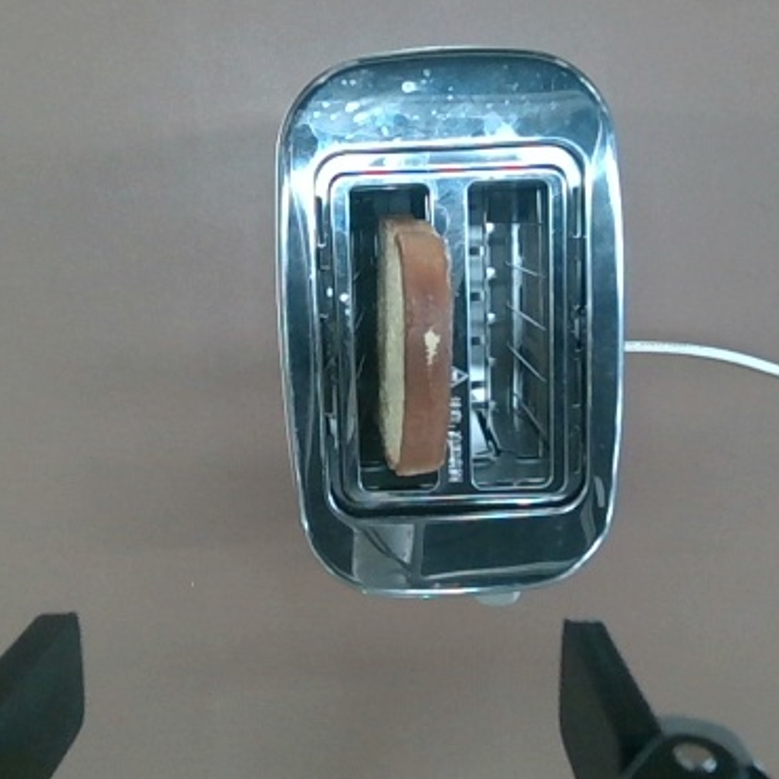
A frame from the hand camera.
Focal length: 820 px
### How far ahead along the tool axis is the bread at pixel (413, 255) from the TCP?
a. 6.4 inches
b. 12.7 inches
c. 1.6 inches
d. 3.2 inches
a. 6.4 inches

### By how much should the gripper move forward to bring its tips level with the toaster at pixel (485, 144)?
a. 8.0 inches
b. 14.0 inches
a. 8.0 inches

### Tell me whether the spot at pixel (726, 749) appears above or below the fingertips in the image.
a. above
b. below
b. below

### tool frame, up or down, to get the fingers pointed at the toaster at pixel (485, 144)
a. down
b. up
b. up

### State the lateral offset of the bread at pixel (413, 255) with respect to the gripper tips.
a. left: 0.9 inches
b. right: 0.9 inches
b. right: 0.9 inches

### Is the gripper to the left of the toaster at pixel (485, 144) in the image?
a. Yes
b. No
a. Yes

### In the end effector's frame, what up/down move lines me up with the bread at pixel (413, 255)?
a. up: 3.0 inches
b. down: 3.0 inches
a. up: 3.0 inches

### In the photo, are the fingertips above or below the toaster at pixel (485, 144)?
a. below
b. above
a. below

